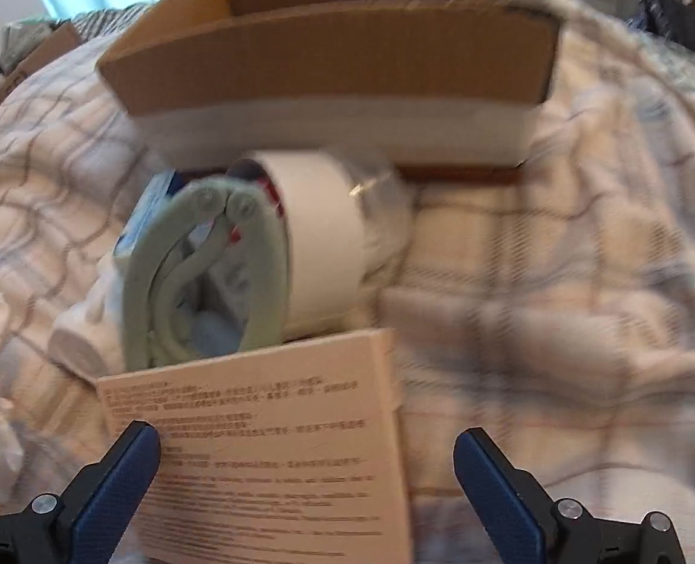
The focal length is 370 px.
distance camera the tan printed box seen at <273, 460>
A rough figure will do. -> I'd estimate 3 inches.
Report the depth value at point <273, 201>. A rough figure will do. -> Somewhere near 5 inches.
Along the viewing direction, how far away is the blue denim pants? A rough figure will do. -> I can't find the blue denim pants in this picture.
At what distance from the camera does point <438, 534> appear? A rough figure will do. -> Maybe 4 inches.
